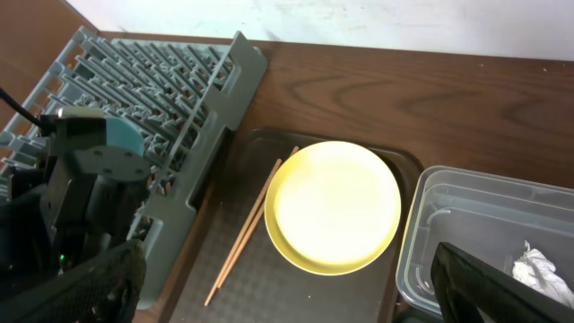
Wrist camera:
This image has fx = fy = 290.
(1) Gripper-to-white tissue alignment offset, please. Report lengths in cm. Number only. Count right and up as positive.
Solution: (25.2, -15.3)
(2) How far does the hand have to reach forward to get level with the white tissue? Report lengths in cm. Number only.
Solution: 15.0
